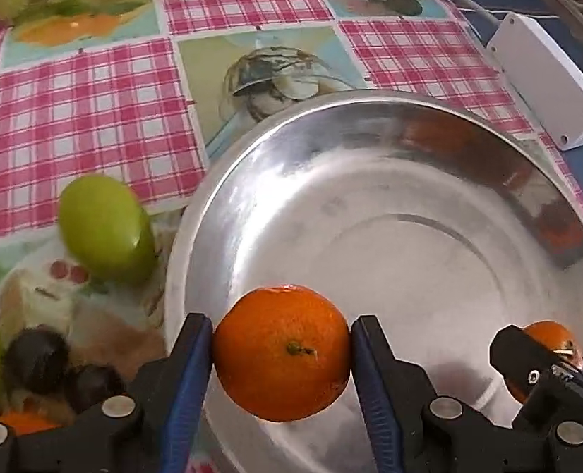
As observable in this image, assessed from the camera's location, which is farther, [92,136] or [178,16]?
[178,16]

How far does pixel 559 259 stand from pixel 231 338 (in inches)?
8.19

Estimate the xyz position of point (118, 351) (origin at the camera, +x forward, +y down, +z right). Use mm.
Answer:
(176, 52, -76)

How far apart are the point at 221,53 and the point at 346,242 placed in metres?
0.150

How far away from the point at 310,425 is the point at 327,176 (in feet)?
0.415

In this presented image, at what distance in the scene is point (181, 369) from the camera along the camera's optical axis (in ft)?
0.296

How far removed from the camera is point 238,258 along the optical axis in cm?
19.7

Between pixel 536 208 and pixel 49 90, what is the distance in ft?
1.004

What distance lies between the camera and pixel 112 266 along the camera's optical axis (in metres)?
0.168

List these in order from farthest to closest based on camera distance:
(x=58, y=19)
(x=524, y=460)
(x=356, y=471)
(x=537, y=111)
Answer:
(x=537, y=111)
(x=58, y=19)
(x=356, y=471)
(x=524, y=460)

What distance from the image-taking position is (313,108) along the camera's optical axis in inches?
8.32

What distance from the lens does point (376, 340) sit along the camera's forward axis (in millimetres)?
104

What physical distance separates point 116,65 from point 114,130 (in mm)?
55

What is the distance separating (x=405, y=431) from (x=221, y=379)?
5.8cm

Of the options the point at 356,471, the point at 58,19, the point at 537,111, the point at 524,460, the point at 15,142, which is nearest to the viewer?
the point at 524,460

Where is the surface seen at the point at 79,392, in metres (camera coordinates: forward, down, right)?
(0.146, 0.061, -0.081)

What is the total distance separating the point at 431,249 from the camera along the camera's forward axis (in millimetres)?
226

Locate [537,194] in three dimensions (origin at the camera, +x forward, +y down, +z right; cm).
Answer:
(22.9, -2.3, 14.7)

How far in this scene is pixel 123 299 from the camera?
18.7 cm

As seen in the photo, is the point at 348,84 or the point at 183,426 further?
the point at 348,84

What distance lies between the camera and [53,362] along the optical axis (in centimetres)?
15.1

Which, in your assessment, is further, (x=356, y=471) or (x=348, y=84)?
(x=348, y=84)

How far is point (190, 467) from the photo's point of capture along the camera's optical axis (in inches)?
6.30
